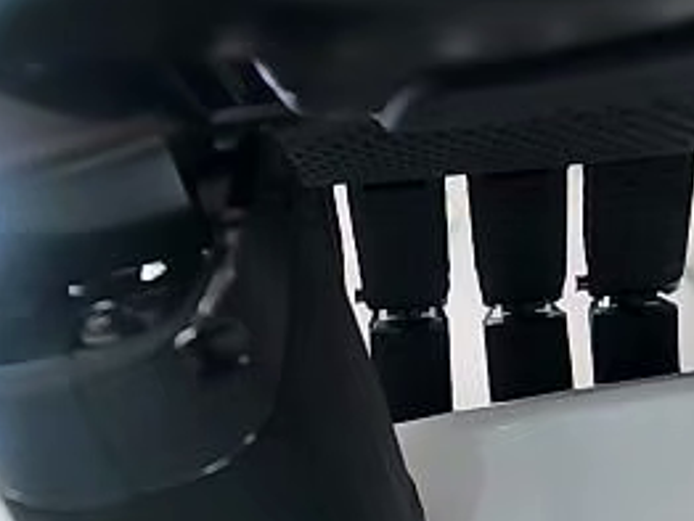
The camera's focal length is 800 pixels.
Would you say the spot at (562, 411) is behind the spot at (377, 88), depth-wise, from the camera's view?
yes
Estimate how far from the lens the spot at (504, 440) is. (Unit: meters)
0.124
What distance separates the spot at (573, 413) from the camera? (Unit: meters)
0.125
For the log: distance between the spot at (14, 183) and the spot at (504, 440)? (Unit: meters)
0.085
Identify the one closer to the camera: the spot at (242, 226) or the spot at (560, 456).
spot at (242, 226)
If I'm looking through this camera, how far away is the spot at (14, 183)? (Unit: meters)
0.063
How far from the spot at (560, 456) is the spot at (562, 411)? (Unit: meters)
0.008
If you stretched a string from the spot at (377, 88) straight to the spot at (573, 413), how long would it be? (Unit: meters)
0.083
